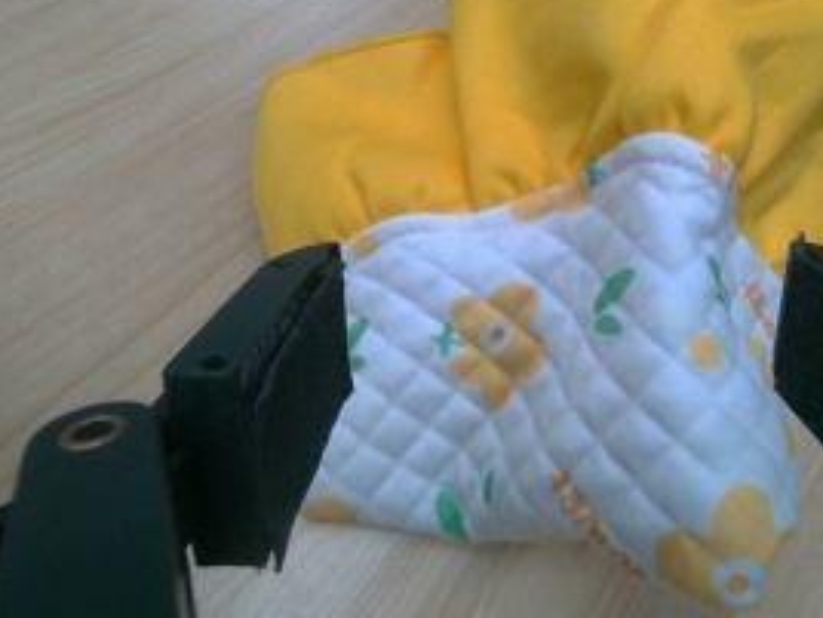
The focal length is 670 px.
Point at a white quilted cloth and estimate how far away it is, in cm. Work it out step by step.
Position in the image: (566, 413)
Endpoints: (547, 537), (605, 157)
Size in the image = √((605 − 547)² + (537 − 157)²) = 384 px
Real size ≈ 8.3 cm
Distance = focal length × real size ÷ size in the image = 670 × 8.3 ÷ 384 = 14.5 cm
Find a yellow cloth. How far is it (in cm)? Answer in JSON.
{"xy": [674, 10], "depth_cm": 15.3}
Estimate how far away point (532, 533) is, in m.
0.145
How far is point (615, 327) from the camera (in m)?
0.133
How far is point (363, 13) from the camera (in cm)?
26.1
